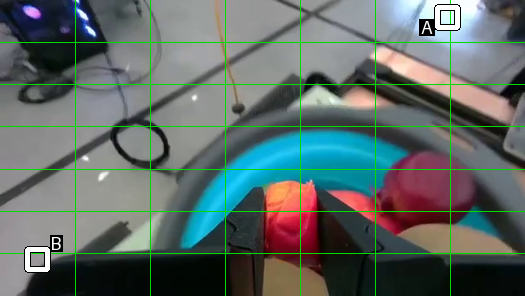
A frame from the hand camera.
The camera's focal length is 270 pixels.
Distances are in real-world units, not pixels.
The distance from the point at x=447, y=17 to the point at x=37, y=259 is 353.2cm.
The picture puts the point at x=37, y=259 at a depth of 111.5cm.
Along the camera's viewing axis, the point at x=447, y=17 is 252.6cm out.
